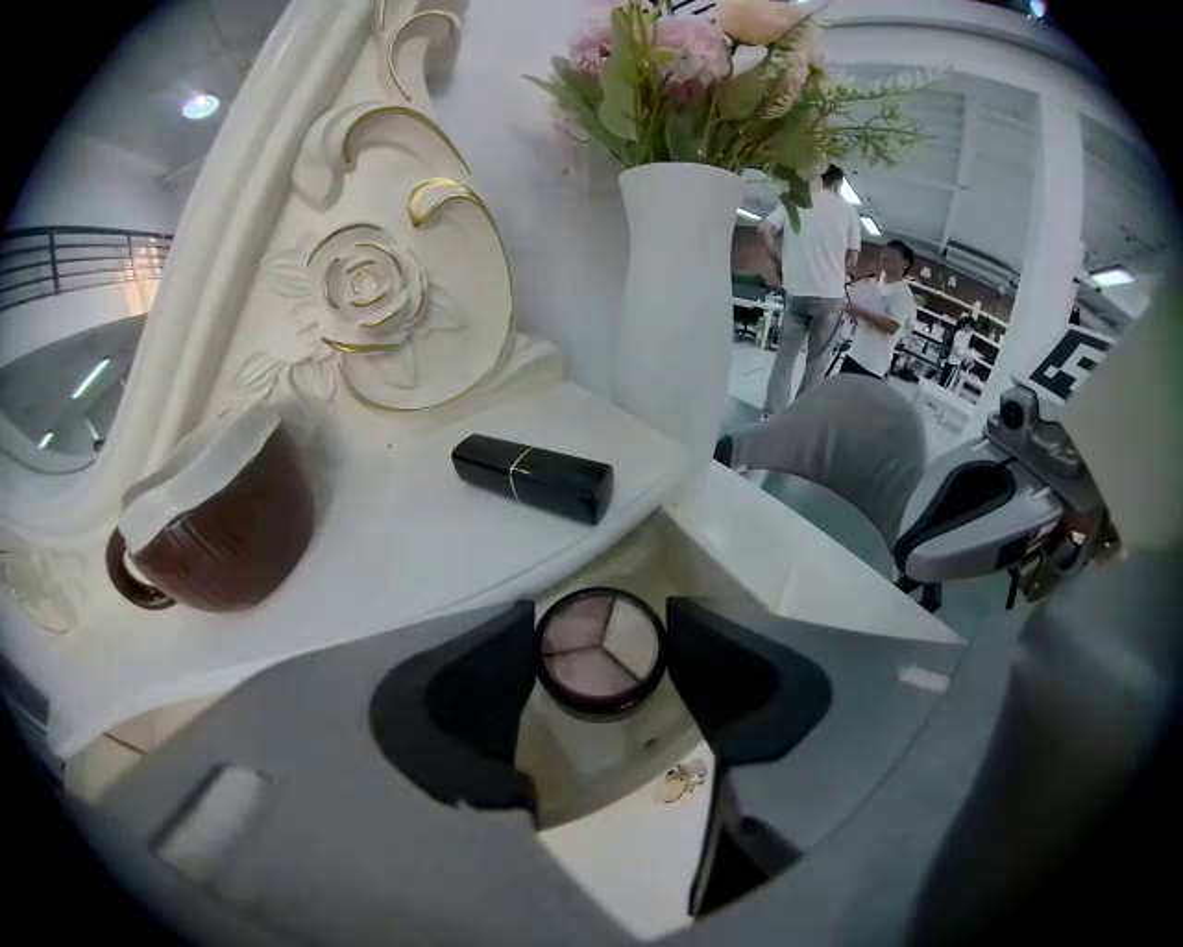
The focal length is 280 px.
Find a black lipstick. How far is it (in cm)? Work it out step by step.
Position in the image: (533, 476)
Edge pixels: (524, 503), (538, 447)
Size in pixels = sqrt((538 - 524)^2 + (503 - 447)^2) = 58 px
Real size: about 2.4 cm
Depth = focal length * real size / size in pixels = 280 * 2.4 / 58 = 11.6 cm
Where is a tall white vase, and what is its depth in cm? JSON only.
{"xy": [679, 306], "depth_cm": 15.0}
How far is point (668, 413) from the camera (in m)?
0.186
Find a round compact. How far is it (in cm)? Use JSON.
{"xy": [601, 648], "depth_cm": 8.5}
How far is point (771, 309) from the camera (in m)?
3.809
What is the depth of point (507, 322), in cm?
16.4
